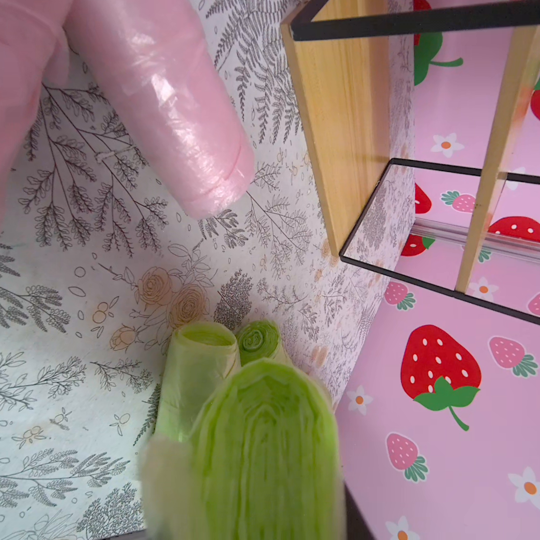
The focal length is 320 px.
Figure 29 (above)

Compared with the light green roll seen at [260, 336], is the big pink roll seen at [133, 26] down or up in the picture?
up
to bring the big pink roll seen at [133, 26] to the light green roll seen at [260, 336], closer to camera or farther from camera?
farther
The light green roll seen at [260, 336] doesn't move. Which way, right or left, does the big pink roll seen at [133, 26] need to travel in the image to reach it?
right
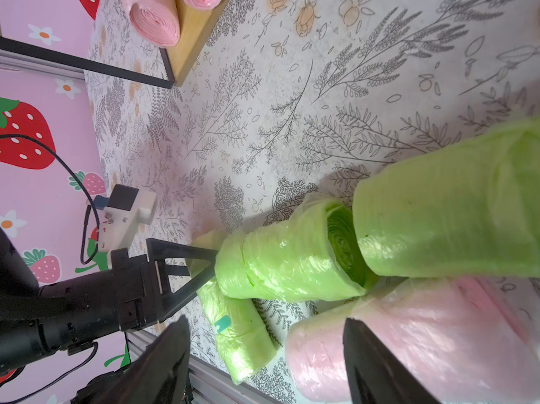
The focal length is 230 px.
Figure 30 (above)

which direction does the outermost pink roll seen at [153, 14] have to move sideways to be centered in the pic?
right
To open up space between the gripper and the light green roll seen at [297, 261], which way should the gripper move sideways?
left
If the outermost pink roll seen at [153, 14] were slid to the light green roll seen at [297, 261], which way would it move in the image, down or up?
down
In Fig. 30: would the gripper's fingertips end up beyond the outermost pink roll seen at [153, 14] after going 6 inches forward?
nope
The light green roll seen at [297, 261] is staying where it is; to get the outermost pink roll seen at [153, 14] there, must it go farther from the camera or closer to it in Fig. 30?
closer
